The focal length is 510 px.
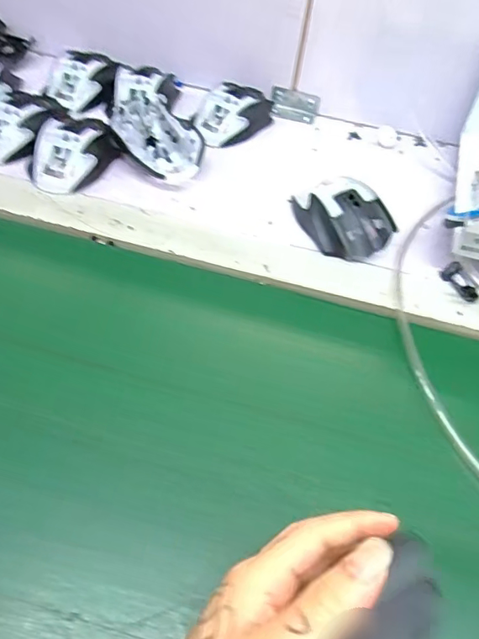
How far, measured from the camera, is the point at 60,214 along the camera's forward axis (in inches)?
18.85

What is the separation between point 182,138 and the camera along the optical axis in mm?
530

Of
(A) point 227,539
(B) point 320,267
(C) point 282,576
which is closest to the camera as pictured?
(C) point 282,576

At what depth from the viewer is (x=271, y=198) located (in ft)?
1.741

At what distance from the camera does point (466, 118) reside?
57.8 centimetres

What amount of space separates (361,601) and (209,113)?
20.52 inches

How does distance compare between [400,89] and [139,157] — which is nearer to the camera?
[139,157]

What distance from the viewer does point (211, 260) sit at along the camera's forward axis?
1.539 feet

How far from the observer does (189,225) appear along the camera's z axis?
0.490m

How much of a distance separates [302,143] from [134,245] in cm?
25.5

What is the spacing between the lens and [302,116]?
63.1cm

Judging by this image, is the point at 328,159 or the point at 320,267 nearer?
the point at 320,267

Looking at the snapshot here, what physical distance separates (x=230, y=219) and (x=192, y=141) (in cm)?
9.7

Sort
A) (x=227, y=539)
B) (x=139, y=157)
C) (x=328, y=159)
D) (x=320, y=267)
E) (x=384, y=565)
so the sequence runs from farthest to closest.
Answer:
(x=328, y=159) > (x=139, y=157) > (x=320, y=267) > (x=227, y=539) > (x=384, y=565)

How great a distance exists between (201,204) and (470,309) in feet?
0.897

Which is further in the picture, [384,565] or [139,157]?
[139,157]

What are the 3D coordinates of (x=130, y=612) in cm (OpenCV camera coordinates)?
(-6.3, 17.1, 29.6)

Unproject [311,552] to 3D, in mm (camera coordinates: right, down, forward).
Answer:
(34, 109, 238)

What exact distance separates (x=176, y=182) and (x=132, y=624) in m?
0.389

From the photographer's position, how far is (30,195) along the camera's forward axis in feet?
1.612

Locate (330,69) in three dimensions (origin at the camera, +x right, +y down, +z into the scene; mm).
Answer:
(106, -291, 591)

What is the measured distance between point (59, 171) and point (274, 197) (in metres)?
0.218

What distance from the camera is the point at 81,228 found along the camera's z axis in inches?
18.55
